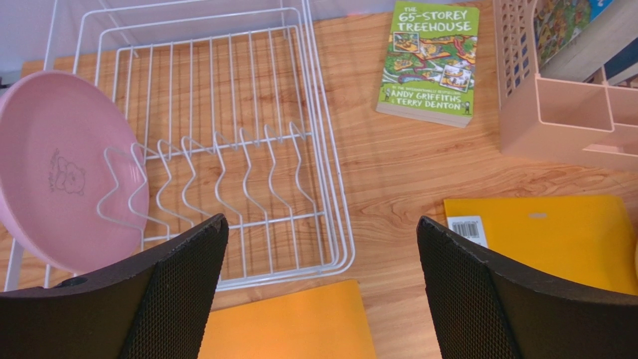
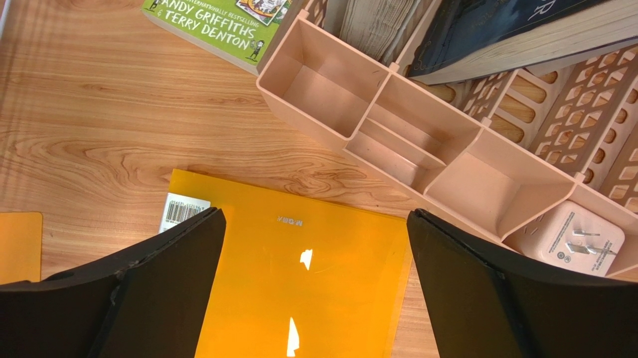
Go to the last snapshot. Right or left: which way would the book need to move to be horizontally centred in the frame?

Left

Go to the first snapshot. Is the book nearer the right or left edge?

Right

